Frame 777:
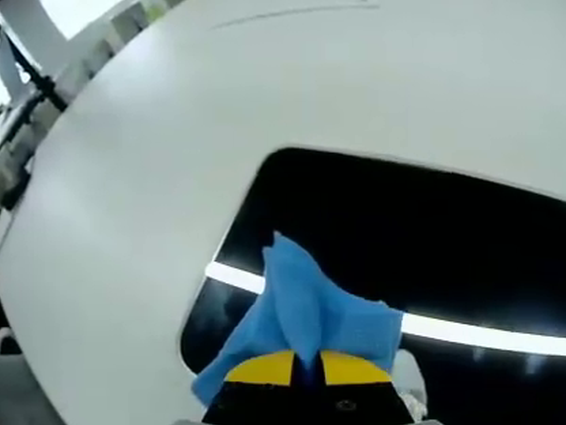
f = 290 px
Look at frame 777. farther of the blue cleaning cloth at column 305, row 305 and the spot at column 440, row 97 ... The spot at column 440, row 97.
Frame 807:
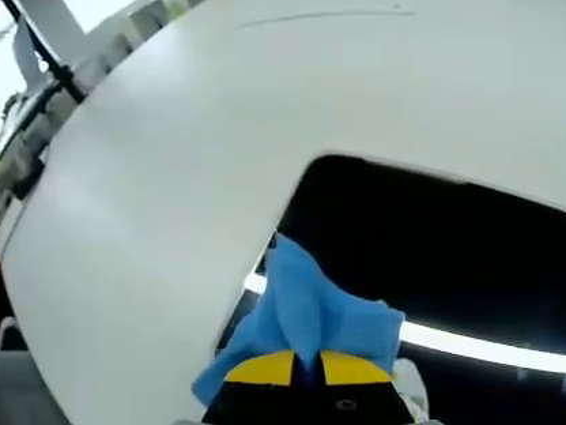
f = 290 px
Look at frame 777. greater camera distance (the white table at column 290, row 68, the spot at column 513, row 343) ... The white table at column 290, row 68.
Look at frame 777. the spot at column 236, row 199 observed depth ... 199 millimeters.
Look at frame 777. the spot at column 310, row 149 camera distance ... 194 millimeters.
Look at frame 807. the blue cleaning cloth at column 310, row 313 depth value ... 116 millimeters.
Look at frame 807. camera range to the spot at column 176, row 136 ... 280 millimeters.
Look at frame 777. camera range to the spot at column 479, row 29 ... 232 millimeters.
